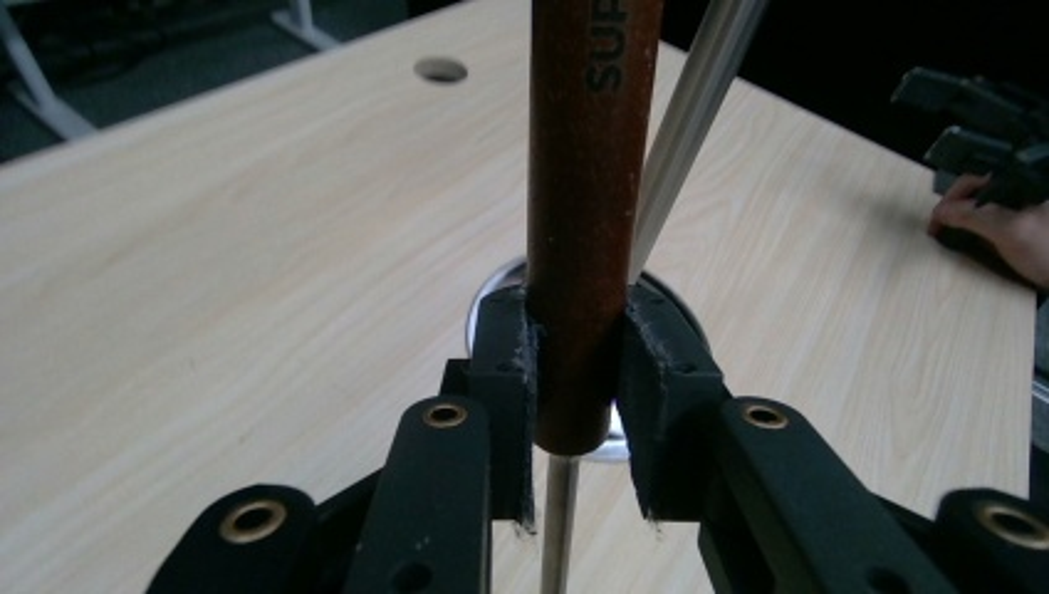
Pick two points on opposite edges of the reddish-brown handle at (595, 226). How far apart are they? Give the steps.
Actual size ≈ 1.6 cm
Endpoints: (529, 225), (633, 228)
Size in the image = sqrt((633 - 529)^2 + (228 - 225)^2) = 104 px
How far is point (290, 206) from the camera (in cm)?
35.7
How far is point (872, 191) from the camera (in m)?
0.482
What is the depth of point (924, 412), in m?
0.332
